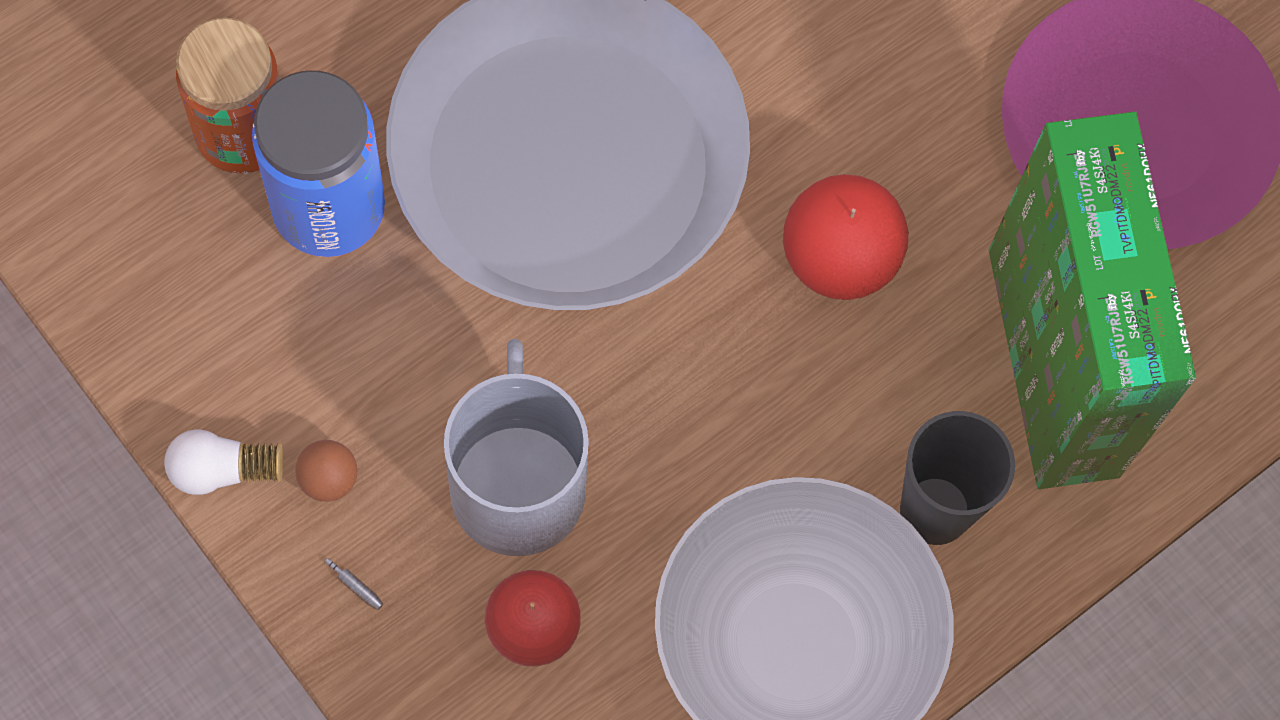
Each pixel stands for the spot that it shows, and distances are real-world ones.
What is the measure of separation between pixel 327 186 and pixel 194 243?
0.16 meters

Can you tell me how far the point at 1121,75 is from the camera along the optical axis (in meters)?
1.82

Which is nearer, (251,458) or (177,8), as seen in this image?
(251,458)

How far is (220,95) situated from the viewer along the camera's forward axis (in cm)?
167.2

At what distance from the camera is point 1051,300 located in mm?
1623

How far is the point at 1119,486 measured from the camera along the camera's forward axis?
1735 mm

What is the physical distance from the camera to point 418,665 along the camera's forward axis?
1.68m

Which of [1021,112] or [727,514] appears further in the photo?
[1021,112]

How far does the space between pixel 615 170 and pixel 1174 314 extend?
42.1cm

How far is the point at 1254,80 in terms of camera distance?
1.81 metres

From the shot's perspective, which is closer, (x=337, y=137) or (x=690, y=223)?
(x=337, y=137)

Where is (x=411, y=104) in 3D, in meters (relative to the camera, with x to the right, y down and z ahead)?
(-0.152, -0.170, 1.769)

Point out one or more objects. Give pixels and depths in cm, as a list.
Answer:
- ball (326, 470): 168.0 cm
- jar (319, 163): 163.1 cm

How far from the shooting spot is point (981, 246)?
178.5 cm

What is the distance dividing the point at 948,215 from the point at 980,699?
30.45 inches

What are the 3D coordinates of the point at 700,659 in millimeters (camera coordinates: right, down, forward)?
(38, 189, 1673)

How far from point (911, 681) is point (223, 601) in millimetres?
961

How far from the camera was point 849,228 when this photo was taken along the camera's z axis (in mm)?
1704
